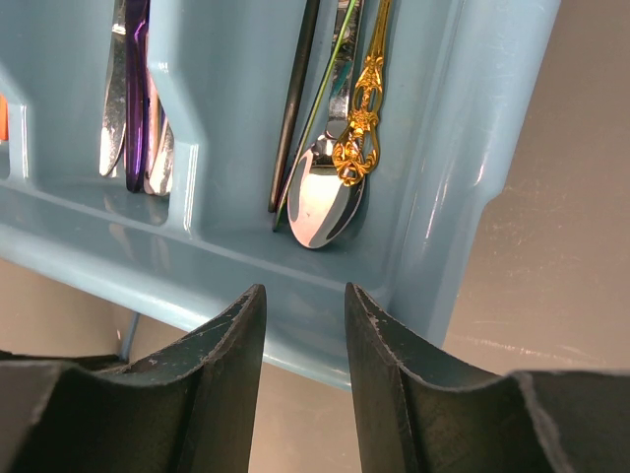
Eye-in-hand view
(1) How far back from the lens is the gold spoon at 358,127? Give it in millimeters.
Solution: 200mm.
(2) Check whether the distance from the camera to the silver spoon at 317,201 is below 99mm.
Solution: no
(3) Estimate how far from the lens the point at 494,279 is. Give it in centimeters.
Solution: 20.6cm.
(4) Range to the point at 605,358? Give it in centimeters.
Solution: Around 19.6cm.
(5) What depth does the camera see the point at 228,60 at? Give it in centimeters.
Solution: About 18.4cm.
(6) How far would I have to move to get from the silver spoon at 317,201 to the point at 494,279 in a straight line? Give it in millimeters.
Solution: approx 104mm
